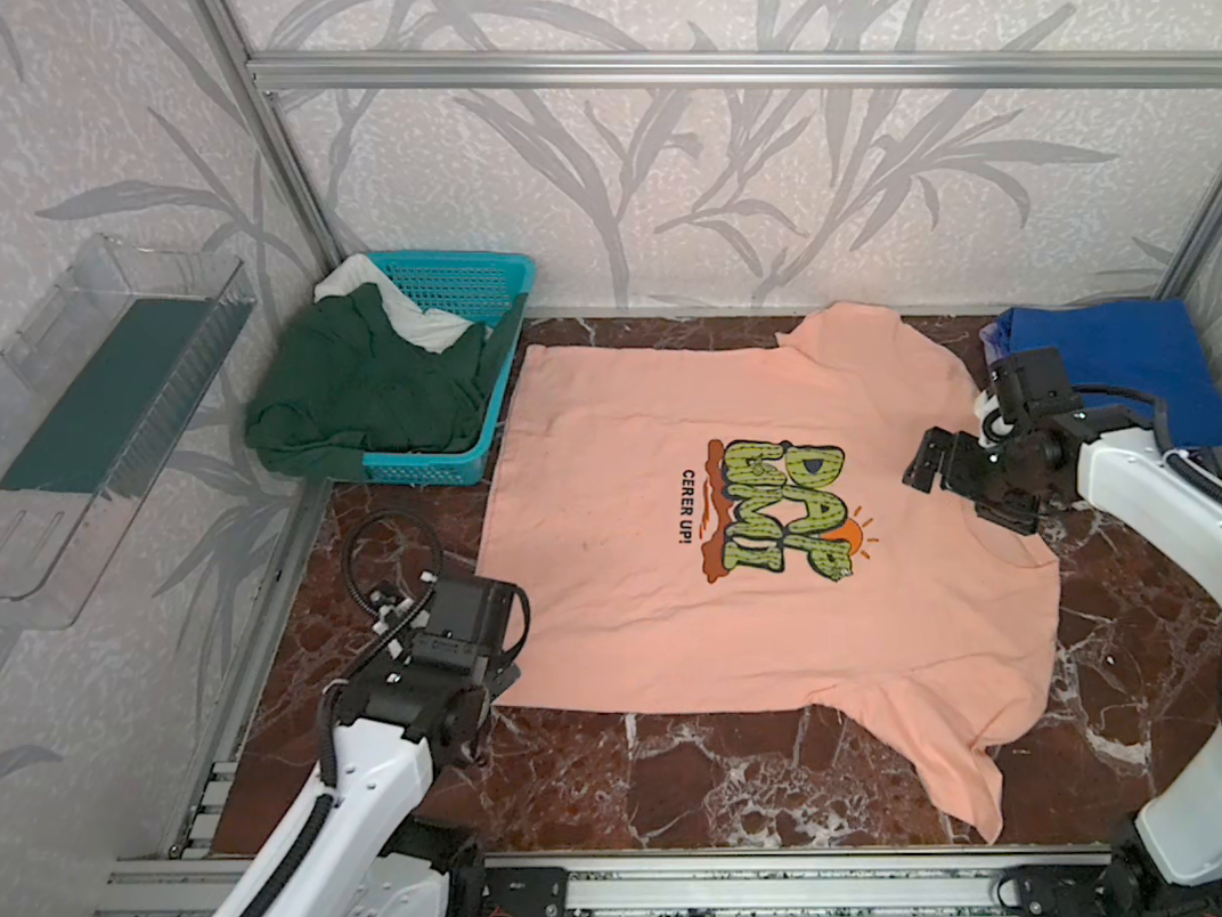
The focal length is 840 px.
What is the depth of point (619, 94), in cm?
101.8
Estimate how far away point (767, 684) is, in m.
0.89
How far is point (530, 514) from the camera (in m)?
1.02
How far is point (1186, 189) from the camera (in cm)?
113.1
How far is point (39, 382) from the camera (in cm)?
69.7
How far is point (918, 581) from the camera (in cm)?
96.7
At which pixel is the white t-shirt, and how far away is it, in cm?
(434, 330), 121.0 cm
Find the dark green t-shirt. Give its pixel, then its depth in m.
(334, 386), 1.058 m
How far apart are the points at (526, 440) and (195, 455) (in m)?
0.36
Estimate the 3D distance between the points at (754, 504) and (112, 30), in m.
0.81
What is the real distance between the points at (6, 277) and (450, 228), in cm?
54.8
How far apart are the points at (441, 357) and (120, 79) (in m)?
0.48
